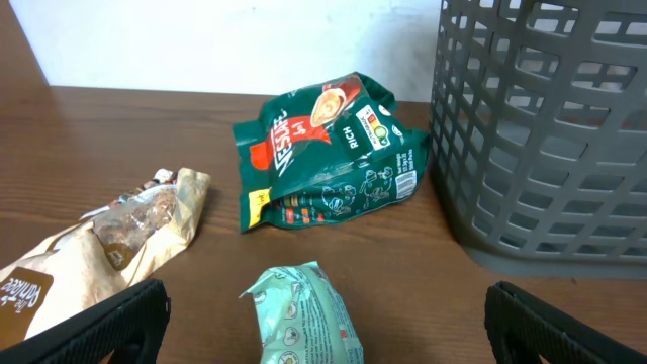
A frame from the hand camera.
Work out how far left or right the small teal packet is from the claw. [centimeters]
Left by 1.0 centimetres

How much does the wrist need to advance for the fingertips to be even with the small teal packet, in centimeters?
6.9 centimetres

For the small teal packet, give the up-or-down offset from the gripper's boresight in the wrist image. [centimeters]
Down by 10.1 centimetres

